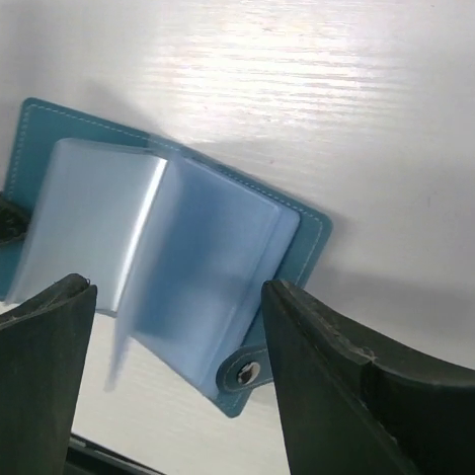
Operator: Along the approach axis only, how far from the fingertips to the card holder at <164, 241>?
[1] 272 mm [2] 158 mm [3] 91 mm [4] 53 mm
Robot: [4] 53 mm
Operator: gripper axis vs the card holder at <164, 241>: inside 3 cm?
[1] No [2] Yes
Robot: [1] No
